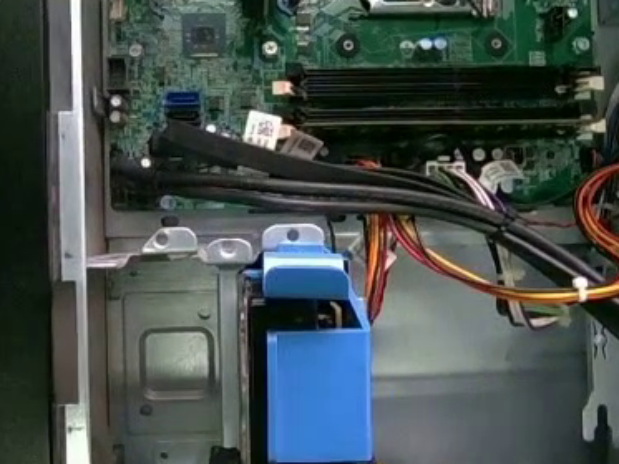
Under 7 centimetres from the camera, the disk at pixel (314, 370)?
No
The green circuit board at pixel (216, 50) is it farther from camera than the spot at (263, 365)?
Yes
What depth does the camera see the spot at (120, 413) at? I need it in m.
0.322 metres
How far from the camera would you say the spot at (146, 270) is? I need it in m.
0.327 metres
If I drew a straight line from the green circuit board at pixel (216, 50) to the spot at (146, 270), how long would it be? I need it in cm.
11.5 centimetres
